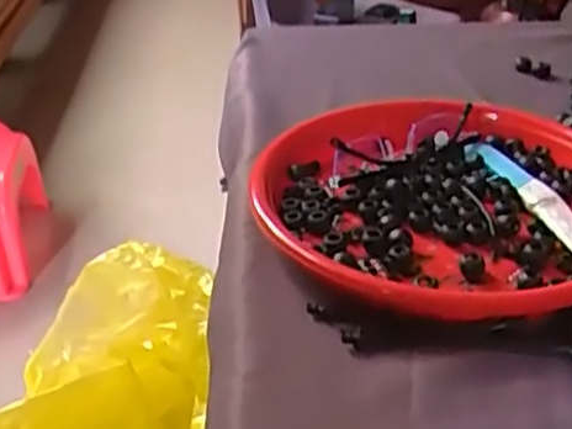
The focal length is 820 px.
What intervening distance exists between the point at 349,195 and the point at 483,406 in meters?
0.194

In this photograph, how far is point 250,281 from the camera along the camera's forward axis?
50.7 cm

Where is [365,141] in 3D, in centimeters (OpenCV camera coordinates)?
(5.9, -5.5, 60.9)

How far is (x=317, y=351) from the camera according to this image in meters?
0.441

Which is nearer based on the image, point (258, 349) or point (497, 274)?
point (258, 349)

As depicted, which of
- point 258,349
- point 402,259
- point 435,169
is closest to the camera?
point 258,349

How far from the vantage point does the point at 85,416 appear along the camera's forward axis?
0.542 meters

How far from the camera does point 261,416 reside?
40.6 centimetres

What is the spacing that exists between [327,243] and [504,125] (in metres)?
0.198

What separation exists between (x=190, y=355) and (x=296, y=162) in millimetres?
164

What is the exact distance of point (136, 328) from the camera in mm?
657

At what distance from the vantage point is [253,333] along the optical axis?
0.463 meters

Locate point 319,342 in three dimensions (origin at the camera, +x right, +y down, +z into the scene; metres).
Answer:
(0.019, 0.070, 0.449)

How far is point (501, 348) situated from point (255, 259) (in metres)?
0.162

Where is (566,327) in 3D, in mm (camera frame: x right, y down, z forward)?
(155, 62, 448)

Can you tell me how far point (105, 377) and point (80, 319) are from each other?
0.130m

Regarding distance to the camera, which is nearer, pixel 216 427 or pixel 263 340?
pixel 216 427

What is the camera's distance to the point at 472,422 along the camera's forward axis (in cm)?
39.7

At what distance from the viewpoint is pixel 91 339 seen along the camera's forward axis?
676mm

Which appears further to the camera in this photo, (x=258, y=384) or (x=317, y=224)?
(x=317, y=224)

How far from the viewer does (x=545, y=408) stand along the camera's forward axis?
0.409m

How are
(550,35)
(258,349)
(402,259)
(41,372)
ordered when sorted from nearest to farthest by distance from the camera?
(258,349), (402,259), (41,372), (550,35)

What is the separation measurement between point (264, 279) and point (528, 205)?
0.188 metres
